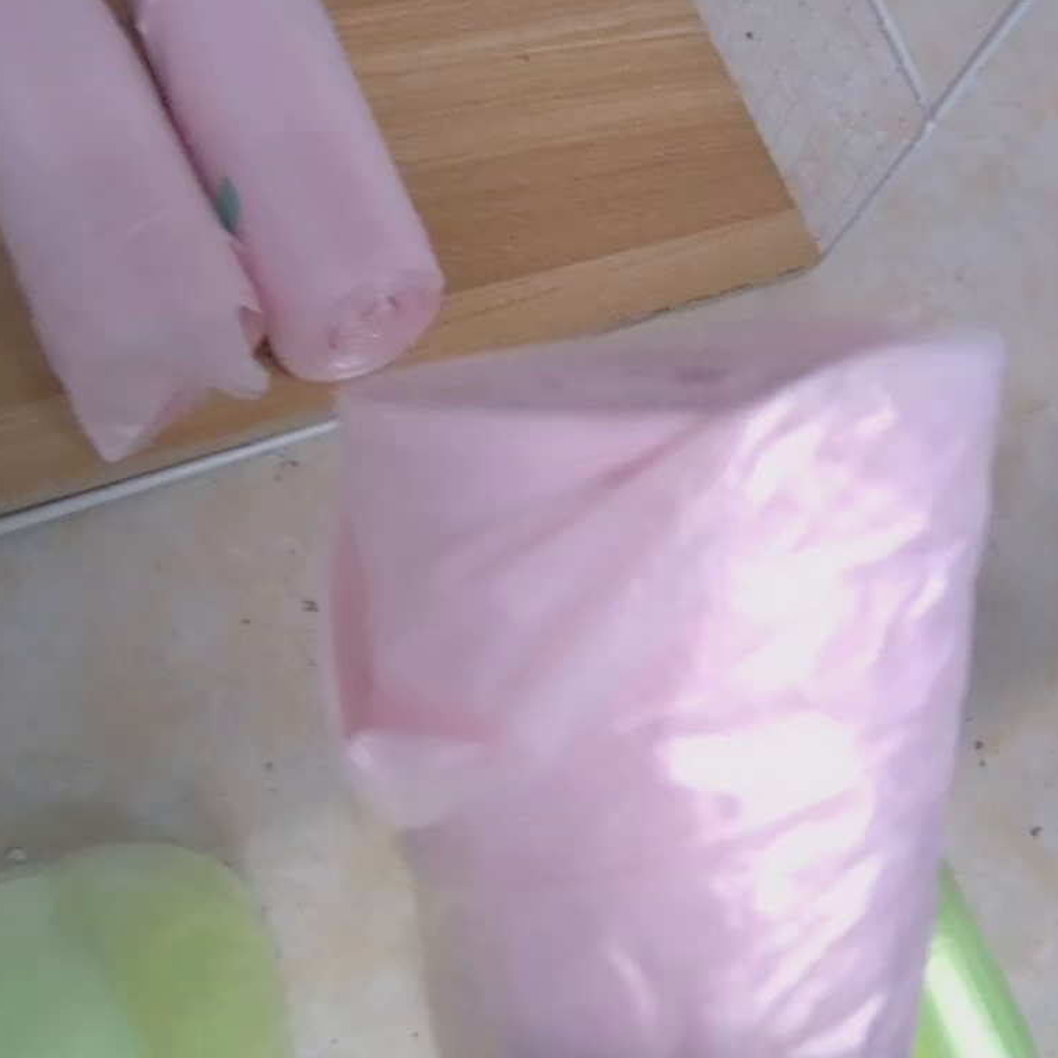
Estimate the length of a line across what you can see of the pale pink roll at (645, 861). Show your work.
Real span: about 3.9 cm
Edge pixels: (403, 855), (936, 870)
Span in the image = sqrt((936 - 403)^2 + (870 - 855)^2) = 533 px
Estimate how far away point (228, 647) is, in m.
0.253
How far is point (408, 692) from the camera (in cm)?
6.3
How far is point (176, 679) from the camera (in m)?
0.246
